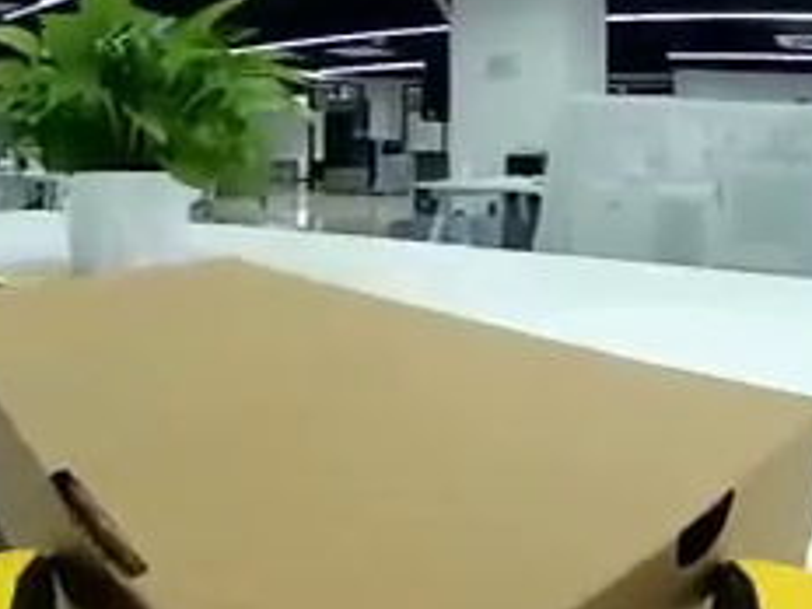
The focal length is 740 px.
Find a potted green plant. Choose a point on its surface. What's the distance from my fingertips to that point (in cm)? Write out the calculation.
Where the fingertips would meet: at (411, 544), depth: about 12.8 cm
Potted green plant: at (110, 120), depth: about 71.2 cm
Forward = object depth - fingertip depth = 71.2 - 12.8 = 58.4 cm
Right of the fingertips: about -25.4 cm
Down from the fingertips: about -18.1 cm
Straight-line distance = sqrt(forward^2 + right^2 + down^2) = sqrt(58.4^2 + (-25.4)^2 + (-18.1)^2) = 66.2 cm
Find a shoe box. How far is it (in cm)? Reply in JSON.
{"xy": [369, 505], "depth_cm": 11.5}
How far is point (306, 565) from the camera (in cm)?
9.7
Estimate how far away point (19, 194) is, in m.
4.835
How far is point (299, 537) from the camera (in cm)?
10.6
